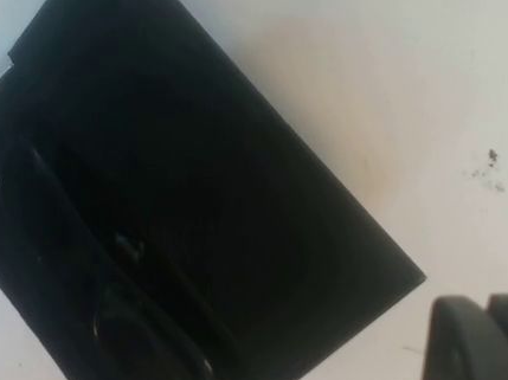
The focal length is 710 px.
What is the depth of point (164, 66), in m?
0.263
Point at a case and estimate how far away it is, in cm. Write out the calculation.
Location: (226, 195)
Endpoints: (23, 317), (265, 100)
Apparent size = √((265 − 23)² + (317 − 100)²) = 325 px
Real size ≈ 13.0 cm
Depth = focal length × real size ÷ apparent size = 710 × 13.0 ÷ 325 = 28.4 cm
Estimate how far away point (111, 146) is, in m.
0.275
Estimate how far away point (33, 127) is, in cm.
28.7
